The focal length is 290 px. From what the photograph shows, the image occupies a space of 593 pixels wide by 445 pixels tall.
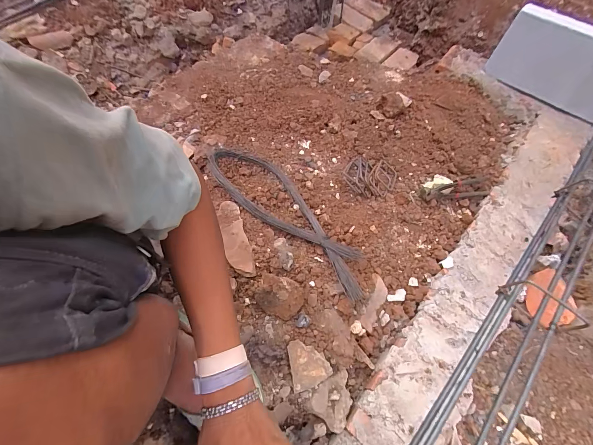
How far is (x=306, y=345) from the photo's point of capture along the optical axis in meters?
0.536

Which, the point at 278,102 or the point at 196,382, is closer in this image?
the point at 196,382

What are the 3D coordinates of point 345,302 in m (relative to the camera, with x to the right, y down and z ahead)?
(0.095, 0.154, 0.558)

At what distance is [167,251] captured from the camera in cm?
33.0

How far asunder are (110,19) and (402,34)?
138.4cm

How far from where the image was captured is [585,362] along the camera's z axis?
55.1cm

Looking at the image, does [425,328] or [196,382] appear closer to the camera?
[196,382]

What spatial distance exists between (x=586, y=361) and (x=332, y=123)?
2.472ft

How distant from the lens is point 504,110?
108.4cm

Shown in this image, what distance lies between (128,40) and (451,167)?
42.80 inches

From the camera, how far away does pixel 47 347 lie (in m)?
0.111

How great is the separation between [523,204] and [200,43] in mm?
1183

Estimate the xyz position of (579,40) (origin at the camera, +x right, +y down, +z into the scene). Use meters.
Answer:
(0.896, -0.576, 0.916)

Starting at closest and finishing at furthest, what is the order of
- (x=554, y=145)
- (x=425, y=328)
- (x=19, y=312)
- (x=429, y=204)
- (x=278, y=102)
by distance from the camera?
(x=19, y=312)
(x=425, y=328)
(x=429, y=204)
(x=278, y=102)
(x=554, y=145)

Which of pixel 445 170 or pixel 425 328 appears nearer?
pixel 425 328

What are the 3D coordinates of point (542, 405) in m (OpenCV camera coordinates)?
(0.446, 0.333, 0.525)

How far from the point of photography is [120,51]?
933 mm

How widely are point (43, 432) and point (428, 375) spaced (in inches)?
24.21

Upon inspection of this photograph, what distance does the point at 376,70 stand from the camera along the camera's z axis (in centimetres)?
109.1

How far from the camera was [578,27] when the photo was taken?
0.923 metres

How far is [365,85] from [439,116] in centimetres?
27.0

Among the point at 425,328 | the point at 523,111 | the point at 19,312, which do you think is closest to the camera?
the point at 19,312

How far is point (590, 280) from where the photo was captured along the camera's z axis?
633mm
